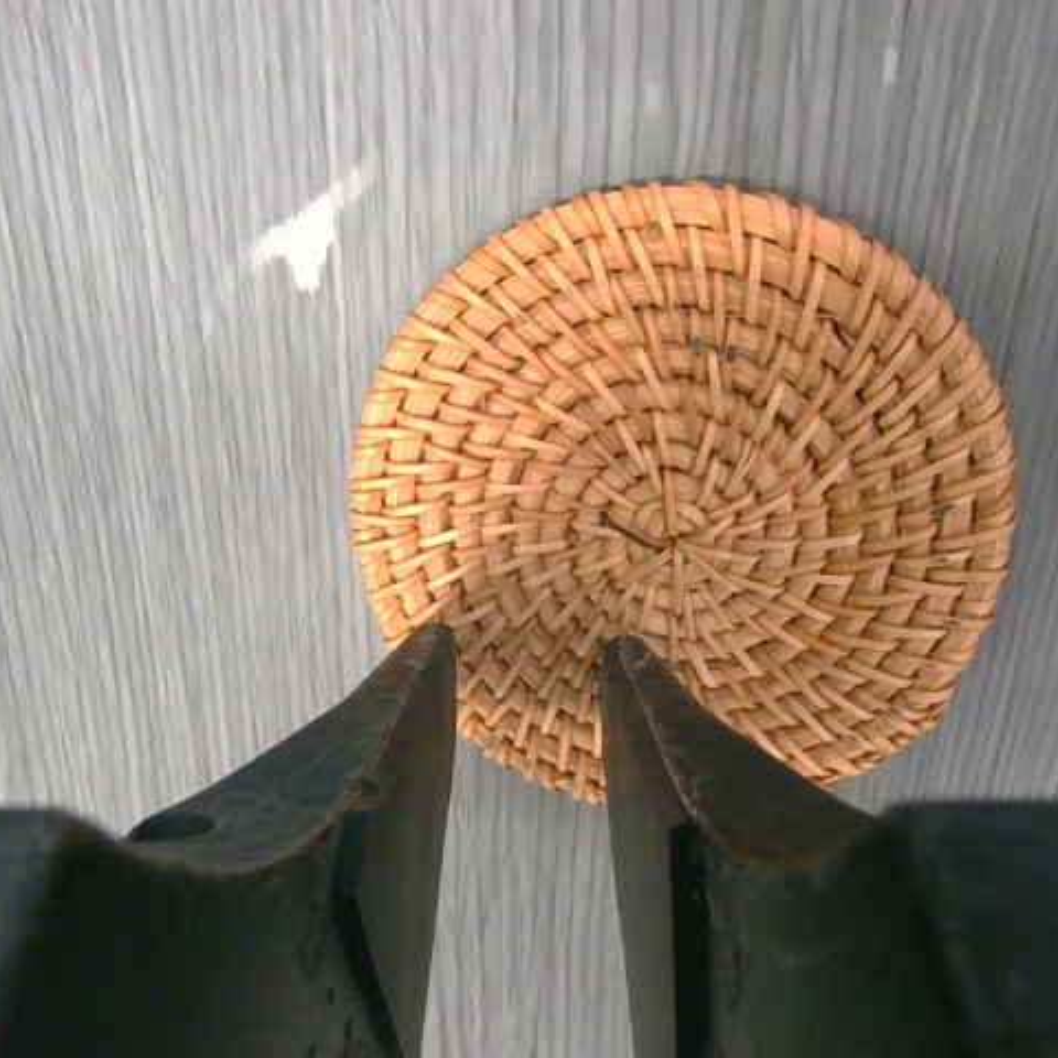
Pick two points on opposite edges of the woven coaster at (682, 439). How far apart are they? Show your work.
Physical size ≈ 9.5 cm
Opposite edges: (354, 516), (1011, 460)
Size in the image = √((1011 - 354)² + (516 - 460)²) = 659 px
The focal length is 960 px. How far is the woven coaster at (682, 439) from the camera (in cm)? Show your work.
Depth = focal length · physical size / size in the image = 960 · 9.5 / 659 = 13.8 cm
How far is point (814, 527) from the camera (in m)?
0.138
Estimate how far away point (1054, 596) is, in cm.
14.2
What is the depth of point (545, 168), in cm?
13.1
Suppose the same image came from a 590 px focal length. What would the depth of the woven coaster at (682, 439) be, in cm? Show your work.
Depth = focal length · physical size / size in the image = 590 · 9.5 / 659 = 8.5 cm
